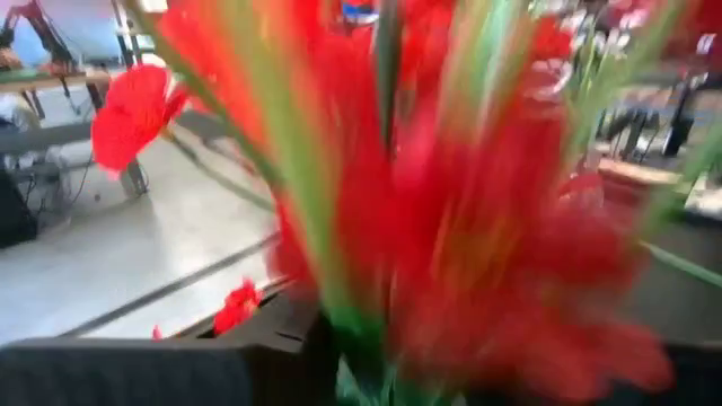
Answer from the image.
<question>How far off is the surface at (x=213, y=230) from whoever took this picture?
[A] 225 centimeters
[B] 111 centimeters</question>
<answer>A</answer>
<question>how far away is the surface at (x=410, y=102) from the surface at (x=661, y=181)
[A] 76 centimeters
[B] 50 centimeters</question>
<answer>A</answer>
<question>Judging from the image, how far is the surface at (x=355, y=199) from the surface at (x=23, y=228)?
[A] 296 centimeters
[B] 640 centimeters</question>
<answer>A</answer>
<question>Is the surface at (x=355, y=199) nearer the camera than the surface at (x=23, y=228) is?
[A] No
[B] Yes</question>
<answer>B</answer>
<question>Less than 20 centimeters between the lens and the surface at (x=489, y=248)?
[A] Yes
[B] No</question>
<answer>A</answer>
<question>depth check: the surface at (x=410, y=102) vs the surface at (x=661, y=181), which is farther
[A] the surface at (x=661, y=181)
[B] the surface at (x=410, y=102)</question>
<answer>A</answer>
<question>Estimate how far from the lens the surface at (x=164, y=162) is.
[A] 335 centimeters
[B] 525 centimeters
[C] 1285 centimeters
[D] 821 centimeters</question>
<answer>A</answer>
